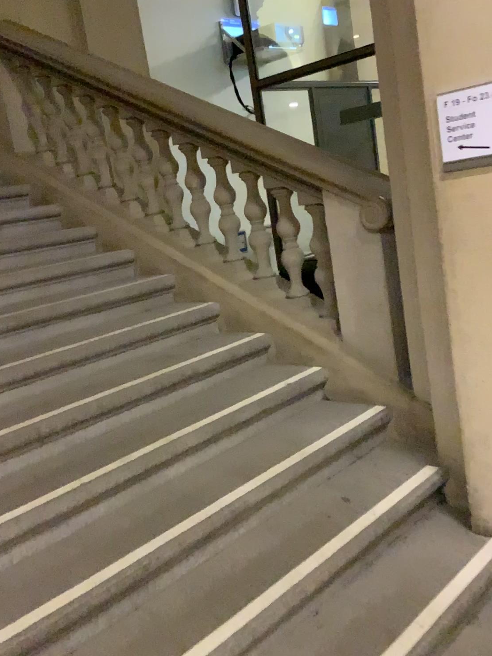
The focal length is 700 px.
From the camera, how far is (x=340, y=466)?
112 inches

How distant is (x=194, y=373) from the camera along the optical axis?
10.4ft

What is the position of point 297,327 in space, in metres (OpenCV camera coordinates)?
(0.25, 0.00, 3.38)

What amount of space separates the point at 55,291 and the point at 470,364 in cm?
211

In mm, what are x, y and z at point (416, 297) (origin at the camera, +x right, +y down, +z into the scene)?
(614, -109, 2542)

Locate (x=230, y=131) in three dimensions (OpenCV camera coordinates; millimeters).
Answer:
(-75, -971, 3484)

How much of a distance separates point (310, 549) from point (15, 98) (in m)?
3.67

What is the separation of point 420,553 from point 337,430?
23.8 inches

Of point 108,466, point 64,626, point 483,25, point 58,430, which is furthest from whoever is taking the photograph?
point 58,430

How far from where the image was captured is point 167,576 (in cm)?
218

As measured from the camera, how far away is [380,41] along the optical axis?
2501 mm

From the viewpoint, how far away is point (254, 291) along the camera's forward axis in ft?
11.7

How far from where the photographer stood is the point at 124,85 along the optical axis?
12.9 ft

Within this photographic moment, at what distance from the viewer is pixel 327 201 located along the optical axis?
3073mm

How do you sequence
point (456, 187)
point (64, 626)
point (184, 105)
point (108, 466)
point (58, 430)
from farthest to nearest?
point (184, 105), point (58, 430), point (108, 466), point (456, 187), point (64, 626)

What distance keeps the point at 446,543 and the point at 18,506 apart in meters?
1.46

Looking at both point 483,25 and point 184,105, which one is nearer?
point 483,25

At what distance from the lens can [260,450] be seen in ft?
9.12

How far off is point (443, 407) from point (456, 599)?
0.66 meters

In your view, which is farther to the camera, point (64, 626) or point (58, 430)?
point (58, 430)

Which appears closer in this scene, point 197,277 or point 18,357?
point 18,357

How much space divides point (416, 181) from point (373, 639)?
1.49 metres

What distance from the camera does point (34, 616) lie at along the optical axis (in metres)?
1.82
